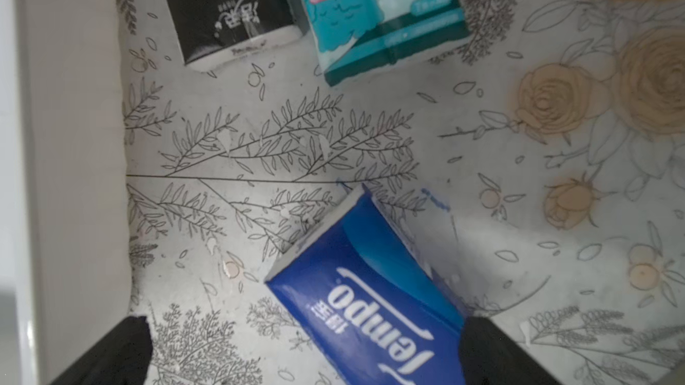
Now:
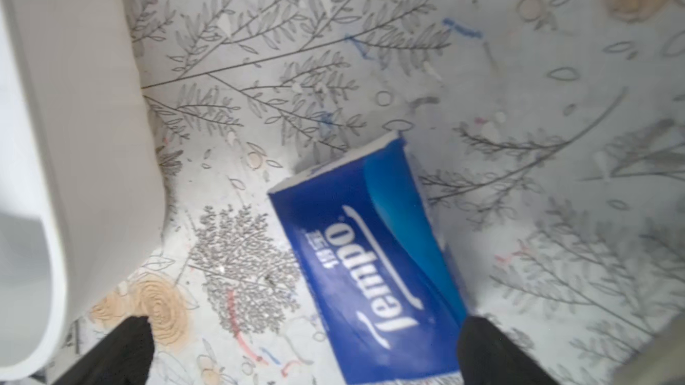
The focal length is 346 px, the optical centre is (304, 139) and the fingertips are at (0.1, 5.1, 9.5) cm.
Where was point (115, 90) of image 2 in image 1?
[102, 164]
